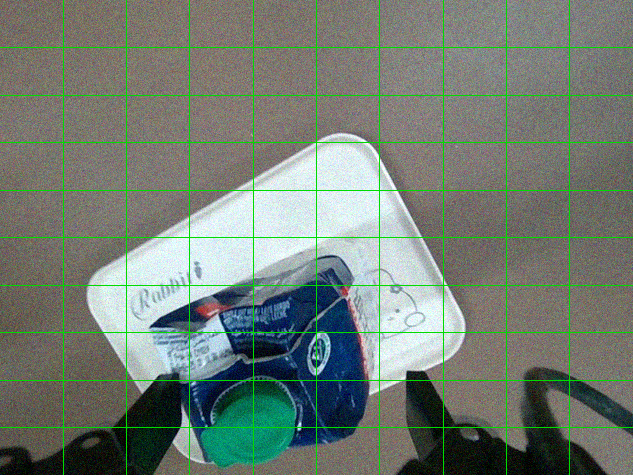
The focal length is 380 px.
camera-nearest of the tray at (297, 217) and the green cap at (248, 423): The green cap
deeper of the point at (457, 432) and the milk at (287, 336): The milk at (287, 336)
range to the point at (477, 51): 12 inches
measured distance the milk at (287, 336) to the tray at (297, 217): 8 inches
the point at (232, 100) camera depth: 13 inches
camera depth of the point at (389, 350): 13 inches
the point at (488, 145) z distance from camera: 12 inches
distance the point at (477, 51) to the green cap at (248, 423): 12 inches
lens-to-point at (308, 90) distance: 13 inches
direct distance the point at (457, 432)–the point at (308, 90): 11 inches
